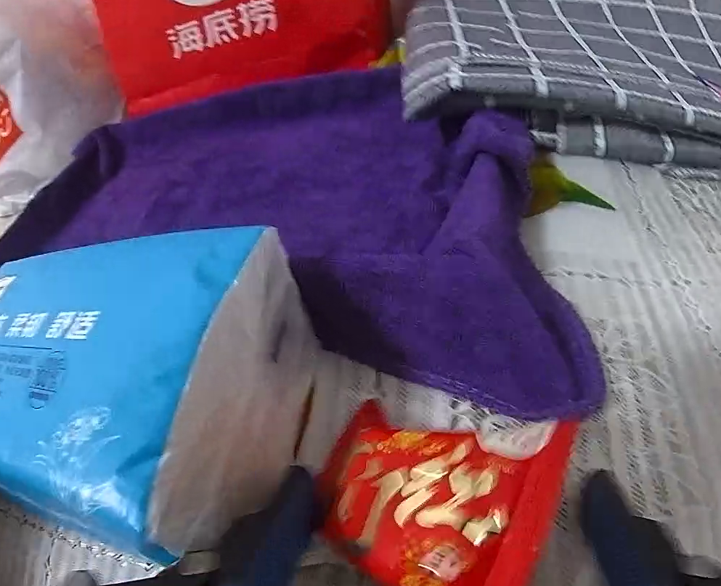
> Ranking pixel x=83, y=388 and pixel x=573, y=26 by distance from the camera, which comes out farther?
Pixel x=573, y=26.
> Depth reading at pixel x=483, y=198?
6.1 in.
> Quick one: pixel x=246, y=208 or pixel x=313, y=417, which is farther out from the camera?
Pixel x=246, y=208.
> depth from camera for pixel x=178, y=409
3.3 in.
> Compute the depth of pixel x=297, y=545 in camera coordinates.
3.3 in.
